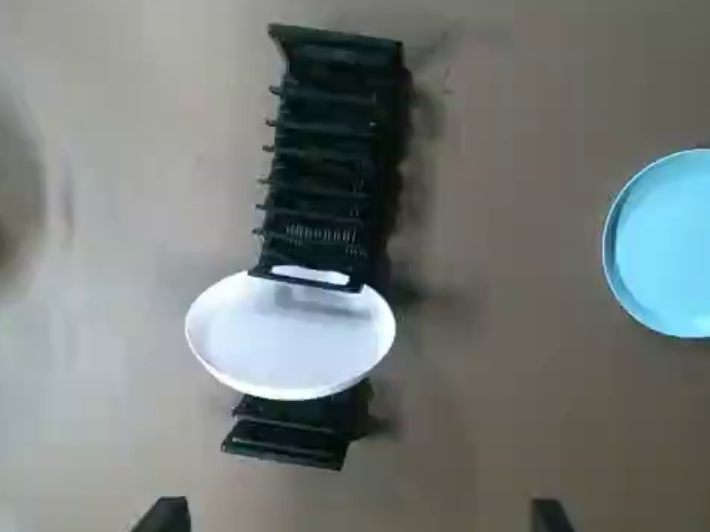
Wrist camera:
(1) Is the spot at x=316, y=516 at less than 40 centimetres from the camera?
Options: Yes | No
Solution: No
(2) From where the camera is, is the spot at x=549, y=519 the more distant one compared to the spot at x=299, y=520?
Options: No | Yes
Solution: No
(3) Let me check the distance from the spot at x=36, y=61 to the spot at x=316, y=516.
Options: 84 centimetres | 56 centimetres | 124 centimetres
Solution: 56 centimetres
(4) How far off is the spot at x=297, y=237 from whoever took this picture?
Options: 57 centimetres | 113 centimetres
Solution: 57 centimetres
